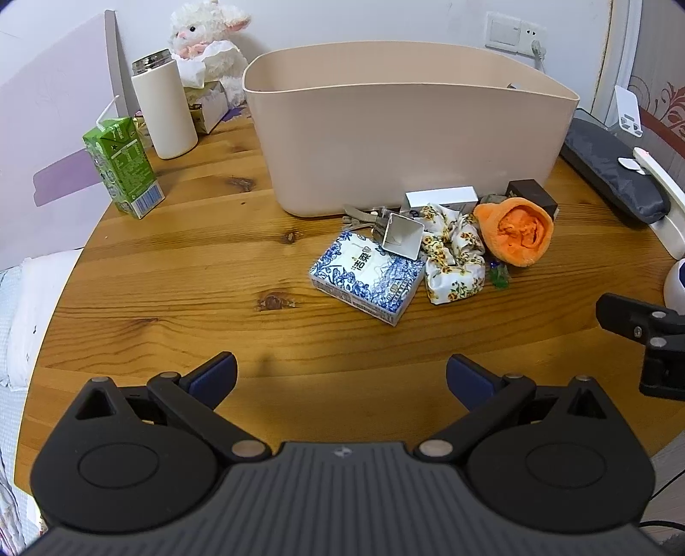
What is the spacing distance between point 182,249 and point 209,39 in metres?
0.420

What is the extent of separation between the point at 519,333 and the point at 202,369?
7.56 inches

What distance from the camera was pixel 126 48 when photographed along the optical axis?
0.431 metres

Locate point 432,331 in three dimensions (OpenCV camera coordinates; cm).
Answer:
(5.7, 3.4, 19.8)

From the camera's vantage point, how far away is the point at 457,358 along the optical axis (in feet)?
0.420

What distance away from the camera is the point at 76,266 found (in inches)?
10.20

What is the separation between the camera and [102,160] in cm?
23.8

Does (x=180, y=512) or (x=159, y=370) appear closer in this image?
(x=180, y=512)

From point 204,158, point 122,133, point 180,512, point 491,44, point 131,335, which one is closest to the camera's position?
point 180,512

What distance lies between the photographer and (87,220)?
611mm

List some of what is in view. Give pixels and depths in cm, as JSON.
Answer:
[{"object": "round wooden table", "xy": [171, 274], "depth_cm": 24.2}, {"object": "small open white paper box", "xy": [401, 236], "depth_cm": 19.7}, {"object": "blue-and-white patterned tissue pack", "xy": [368, 280], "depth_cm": 19.8}, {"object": "floral fabric scrunchie", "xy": [454, 265], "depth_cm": 21.5}]

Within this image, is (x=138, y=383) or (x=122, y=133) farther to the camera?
(x=122, y=133)

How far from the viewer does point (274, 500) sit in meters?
0.045

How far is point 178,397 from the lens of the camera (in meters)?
0.079

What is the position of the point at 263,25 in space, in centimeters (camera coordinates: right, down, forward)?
(-15.9, -50.4, 47.4)

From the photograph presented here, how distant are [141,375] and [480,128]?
303 millimetres

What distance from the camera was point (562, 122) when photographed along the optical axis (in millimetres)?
204

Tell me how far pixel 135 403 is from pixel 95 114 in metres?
0.706
